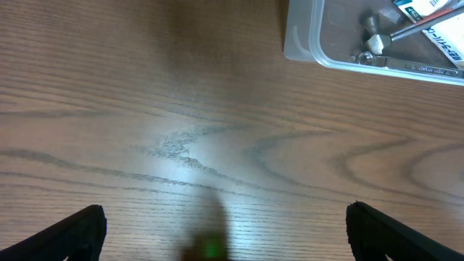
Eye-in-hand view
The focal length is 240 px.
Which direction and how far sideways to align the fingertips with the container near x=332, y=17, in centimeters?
10.7cm to the right or so.
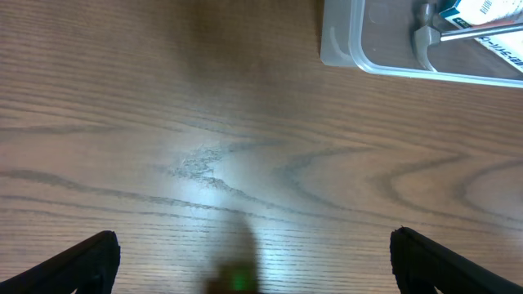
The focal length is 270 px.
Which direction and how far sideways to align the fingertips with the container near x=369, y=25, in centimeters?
10.2cm to the right or so.
